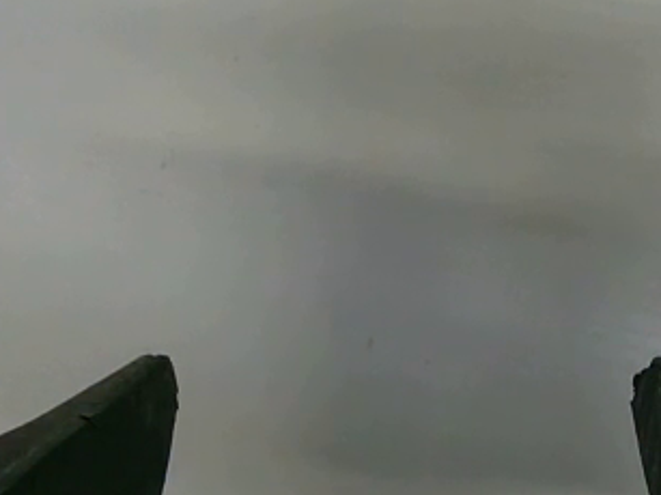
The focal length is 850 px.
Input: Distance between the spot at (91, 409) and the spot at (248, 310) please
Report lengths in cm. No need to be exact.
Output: Best guess: 13 cm.
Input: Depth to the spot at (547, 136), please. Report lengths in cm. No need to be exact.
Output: It's 20 cm away.
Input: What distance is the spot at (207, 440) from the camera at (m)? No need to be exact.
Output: 0.27 m from the camera.
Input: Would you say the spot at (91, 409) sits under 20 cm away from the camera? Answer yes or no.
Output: yes
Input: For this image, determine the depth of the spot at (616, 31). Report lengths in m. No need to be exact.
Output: The spot at (616, 31) sits about 0.19 m away.
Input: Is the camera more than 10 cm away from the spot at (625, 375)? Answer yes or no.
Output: yes
